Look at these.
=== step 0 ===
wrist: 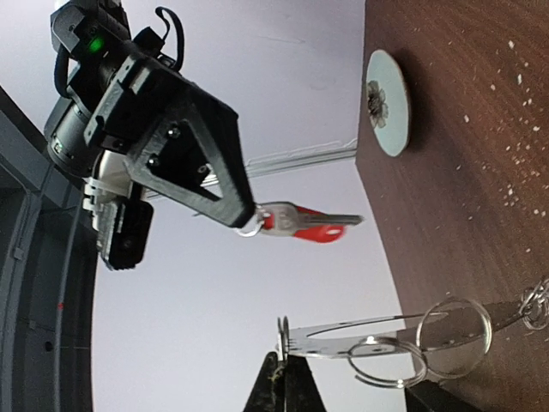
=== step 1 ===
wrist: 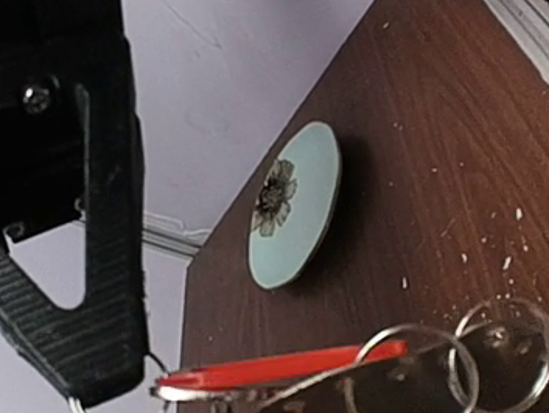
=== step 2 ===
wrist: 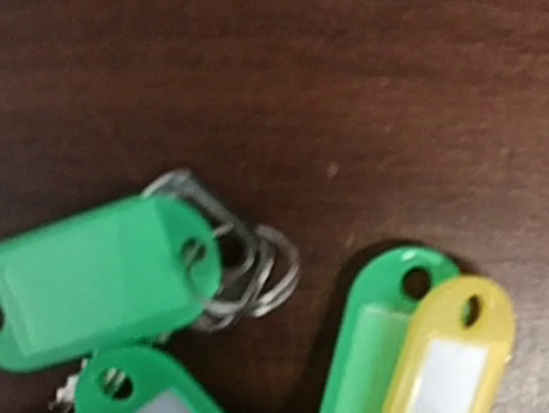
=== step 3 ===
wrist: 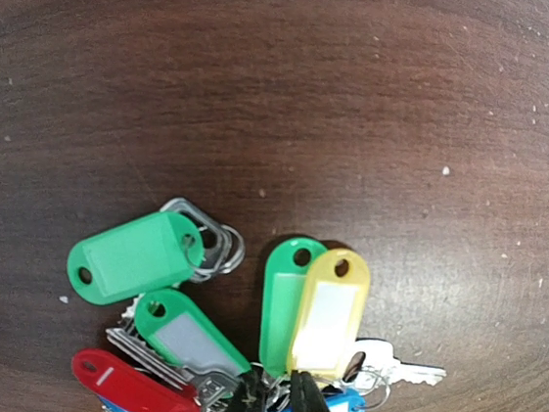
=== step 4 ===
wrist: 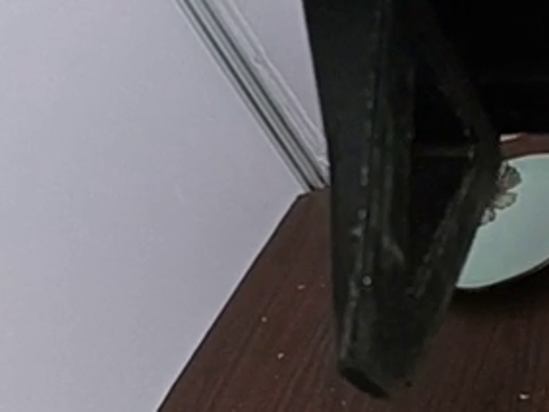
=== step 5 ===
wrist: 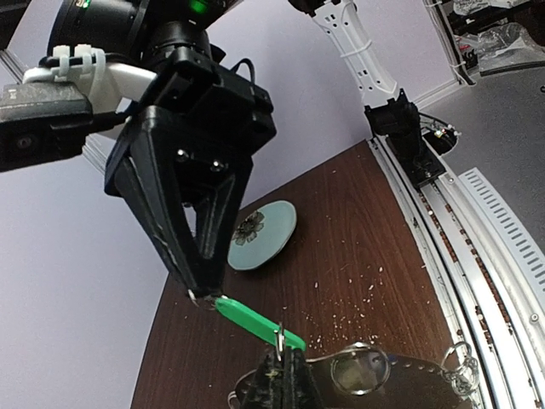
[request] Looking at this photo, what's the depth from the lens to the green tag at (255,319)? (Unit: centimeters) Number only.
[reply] 12.1
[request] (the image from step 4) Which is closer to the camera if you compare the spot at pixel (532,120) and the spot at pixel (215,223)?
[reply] spot at pixel (532,120)
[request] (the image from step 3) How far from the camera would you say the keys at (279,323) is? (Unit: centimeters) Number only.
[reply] 10.0
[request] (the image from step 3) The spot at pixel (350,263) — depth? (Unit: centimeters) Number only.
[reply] 10.0
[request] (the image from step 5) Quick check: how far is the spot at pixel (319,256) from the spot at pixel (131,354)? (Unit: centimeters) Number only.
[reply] 55.1
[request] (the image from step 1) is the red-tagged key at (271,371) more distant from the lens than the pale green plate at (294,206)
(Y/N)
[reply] N
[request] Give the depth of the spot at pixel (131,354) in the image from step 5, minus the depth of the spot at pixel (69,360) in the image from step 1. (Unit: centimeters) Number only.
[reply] 53.4
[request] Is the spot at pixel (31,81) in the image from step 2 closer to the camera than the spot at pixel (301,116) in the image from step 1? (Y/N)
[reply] Y
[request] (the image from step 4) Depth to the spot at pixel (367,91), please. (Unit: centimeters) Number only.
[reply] 9.7
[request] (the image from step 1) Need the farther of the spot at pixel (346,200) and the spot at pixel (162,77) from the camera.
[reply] spot at pixel (162,77)
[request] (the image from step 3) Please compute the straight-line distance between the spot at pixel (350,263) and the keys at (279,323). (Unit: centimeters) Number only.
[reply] 2.9
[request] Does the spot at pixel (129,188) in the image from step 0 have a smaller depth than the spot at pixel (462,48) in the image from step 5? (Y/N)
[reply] Y
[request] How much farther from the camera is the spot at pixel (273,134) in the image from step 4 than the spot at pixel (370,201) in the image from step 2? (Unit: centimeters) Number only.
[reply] 90.0
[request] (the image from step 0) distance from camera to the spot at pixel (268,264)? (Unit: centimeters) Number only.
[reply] 80.0
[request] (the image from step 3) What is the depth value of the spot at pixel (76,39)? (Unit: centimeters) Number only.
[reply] 8.5
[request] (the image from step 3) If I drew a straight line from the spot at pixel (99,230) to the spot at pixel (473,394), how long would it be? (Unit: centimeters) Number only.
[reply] 17.7
